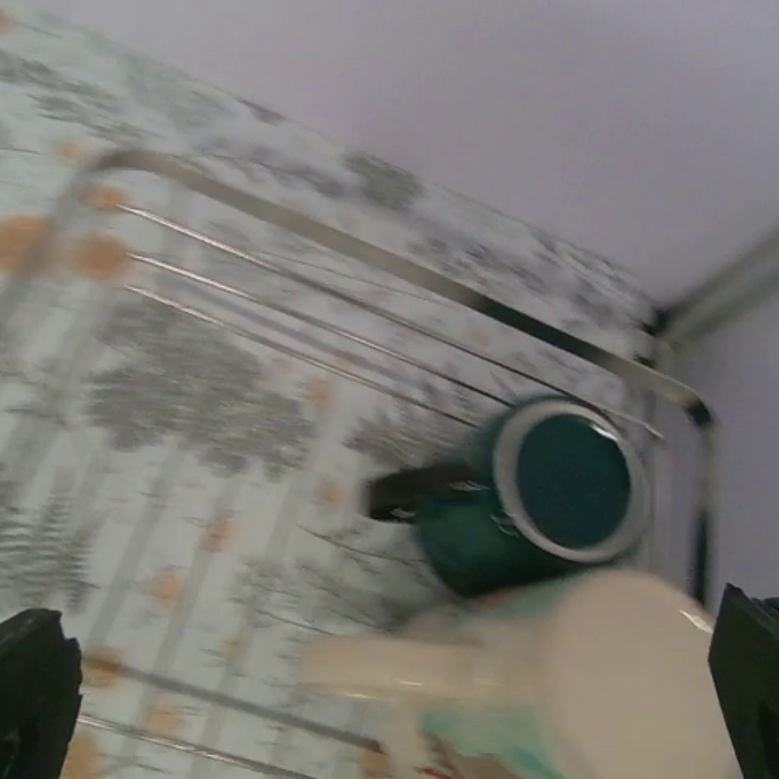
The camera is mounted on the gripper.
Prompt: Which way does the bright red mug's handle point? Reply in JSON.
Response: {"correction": "There is no bright red mug; the darker mug is dark teal green", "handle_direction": "left"}

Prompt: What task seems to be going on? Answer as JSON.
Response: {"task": "seemingly picking up or placing a mug at a wire rack"}

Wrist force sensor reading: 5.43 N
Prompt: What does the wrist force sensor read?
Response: The wrist force sensor reads 5.43 N.

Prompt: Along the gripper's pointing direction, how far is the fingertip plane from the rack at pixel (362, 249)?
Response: 362 millimetres

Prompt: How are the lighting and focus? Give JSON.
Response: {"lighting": "dim", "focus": "soft, with noticeable blur"}

